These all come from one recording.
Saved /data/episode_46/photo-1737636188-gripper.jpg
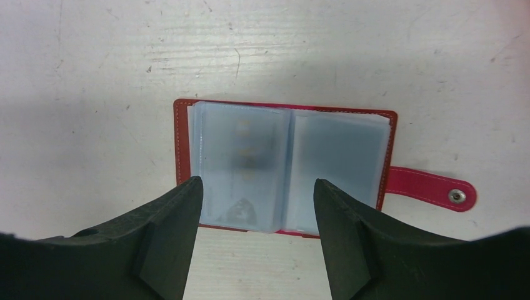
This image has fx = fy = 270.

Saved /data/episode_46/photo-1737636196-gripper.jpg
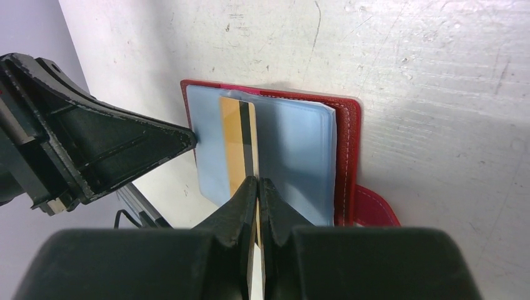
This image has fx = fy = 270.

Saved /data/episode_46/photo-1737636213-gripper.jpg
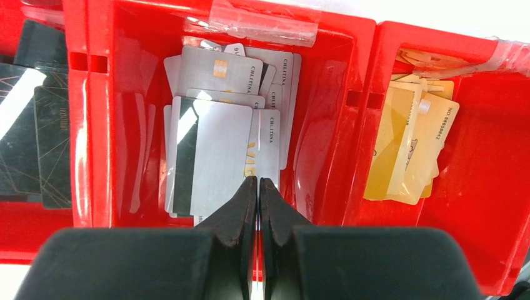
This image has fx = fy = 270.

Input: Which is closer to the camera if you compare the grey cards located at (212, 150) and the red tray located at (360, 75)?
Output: red tray
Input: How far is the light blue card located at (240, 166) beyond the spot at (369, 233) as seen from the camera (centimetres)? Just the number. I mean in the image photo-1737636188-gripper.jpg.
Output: 12.3
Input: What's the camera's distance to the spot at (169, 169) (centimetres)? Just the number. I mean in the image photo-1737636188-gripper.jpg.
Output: 21.6
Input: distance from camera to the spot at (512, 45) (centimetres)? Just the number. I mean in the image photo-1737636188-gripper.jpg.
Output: 17.3
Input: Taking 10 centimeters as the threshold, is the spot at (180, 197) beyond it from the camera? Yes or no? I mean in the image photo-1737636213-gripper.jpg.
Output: Yes
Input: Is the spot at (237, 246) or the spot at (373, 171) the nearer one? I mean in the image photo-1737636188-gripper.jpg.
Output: spot at (373, 171)
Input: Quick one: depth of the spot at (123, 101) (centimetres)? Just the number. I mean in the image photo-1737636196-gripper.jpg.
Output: 37.8
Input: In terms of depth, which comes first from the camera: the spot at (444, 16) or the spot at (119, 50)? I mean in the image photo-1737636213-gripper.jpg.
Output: spot at (119, 50)
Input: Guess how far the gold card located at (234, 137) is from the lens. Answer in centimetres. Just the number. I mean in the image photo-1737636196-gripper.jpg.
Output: 16.7
